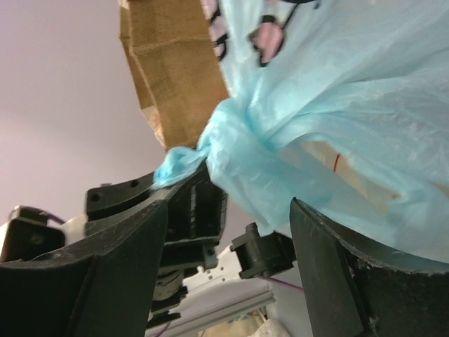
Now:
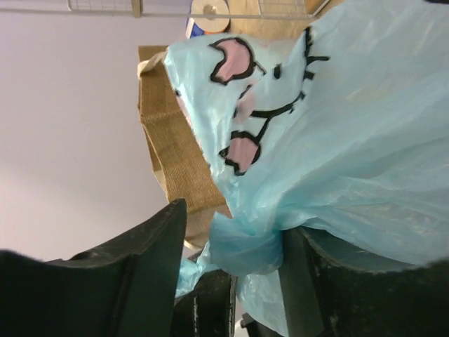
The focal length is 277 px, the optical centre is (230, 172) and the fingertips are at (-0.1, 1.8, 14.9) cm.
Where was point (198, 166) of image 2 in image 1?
[191, 101]
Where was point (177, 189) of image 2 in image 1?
[171, 125]
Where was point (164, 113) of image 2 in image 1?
[156, 43]
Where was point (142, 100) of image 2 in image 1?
[131, 29]
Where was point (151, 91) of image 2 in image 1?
[140, 18]
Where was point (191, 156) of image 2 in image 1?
[183, 91]
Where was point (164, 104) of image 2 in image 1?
[155, 33]
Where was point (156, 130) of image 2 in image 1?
[148, 62]
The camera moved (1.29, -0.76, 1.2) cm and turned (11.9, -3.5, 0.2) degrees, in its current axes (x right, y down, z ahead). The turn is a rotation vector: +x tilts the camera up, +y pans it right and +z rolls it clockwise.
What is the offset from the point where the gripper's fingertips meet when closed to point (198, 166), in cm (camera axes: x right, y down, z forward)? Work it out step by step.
Match in image 1: (191, 101)
Lens distortion: small
With the camera's turn undone = (191, 101) rotated by (-11.9, 3.5, -0.2) degrees = (209, 160)
Disparity in x = 209 − 198 = 11 px
Pixels from centre = 209 − 230 = -21 px
Depth = (focal length × move right − pixels from centre × move ahead) ÷ disparity = (277 × 1.29 − (-21) × 1.2) ÷ 11 = (357.33 − (-25.2)) ÷ 11 = 382.53 ÷ 11 = 34.8 cm
Right of the camera = (x − centre x) × depth ÷ focal length = (198 − 230) × 34.8 ÷ 277 = -4.0 cm
Down from the camera = (y − centre y) × depth ÷ focal length = (166 − 172) × 34.8 ÷ 277 = -0.8 cm
Offset = (right, down, depth) − fingertips = (-4.0, -0.8, 34.8) − (-0.1, 1.8, 14.9) = (-3.9, -2.6, 19.9) cm
If I closed now, would that point be between the fingertips? no
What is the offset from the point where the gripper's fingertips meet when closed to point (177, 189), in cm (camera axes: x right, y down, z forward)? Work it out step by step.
Match in image 1: (171, 125)
Lens distortion: small
With the camera's turn undone = (171, 125) rotated by (-11.9, 3.5, -0.2) degrees = (189, 183)
Disparity in x = 189 − 177 = 12 px
Pixels from centre = 189 − 230 = -41 px
Depth = (focal length × move right − pixels from centre × move ahead) ÷ disparity = (277 × 1.29 − (-41) × 1.2) ÷ 12 = (357.33 − (-49.2)) ÷ 12 = 406.53 ÷ 12 = 33.9 cm
Right of the camera = (x − centre x) × depth ÷ focal length = (177 − 230) × 33.9 ÷ 277 = -6.5 cm
Down from the camera = (y − centre y) × depth ÷ focal length = (189 − 172) × 33.9 ÷ 277 = 2.1 cm
Offset = (right, down, depth) − fingertips = (-6.5, 2.1, 33.9) − (-0.1, 1.8, 14.9) = (-6.4, 0.3, 19.0) cm
If I closed now, would that point be between the fingertips? no
